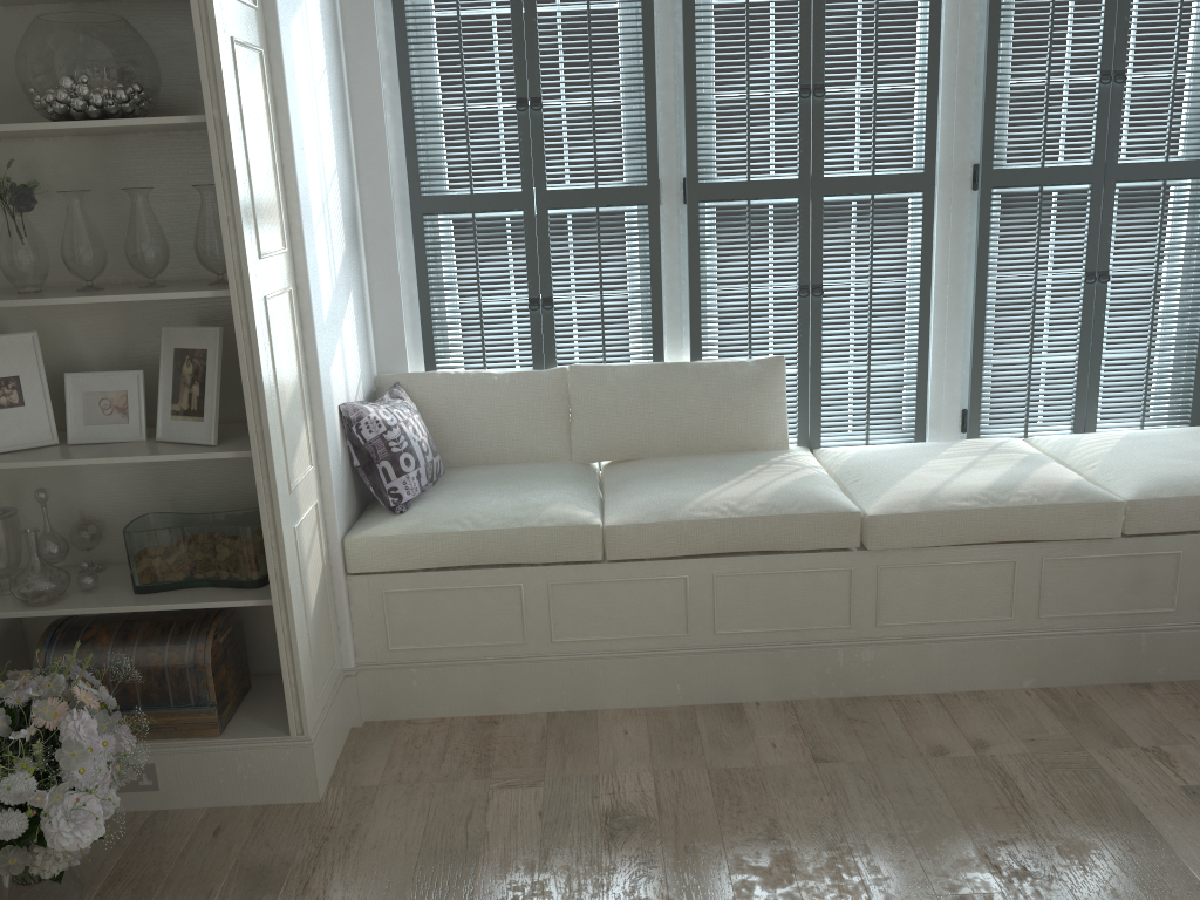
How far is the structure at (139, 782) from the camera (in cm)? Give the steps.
Endpoints: (118, 789), (159, 789)
Real span ~ 10.9 cm
Apparent span = 159 - 118 = 41 px
Focal length ~ 1040 px
Distance = focal length * real span / apparent span = 1040 * 10.9 / 41 = 276.5 cm
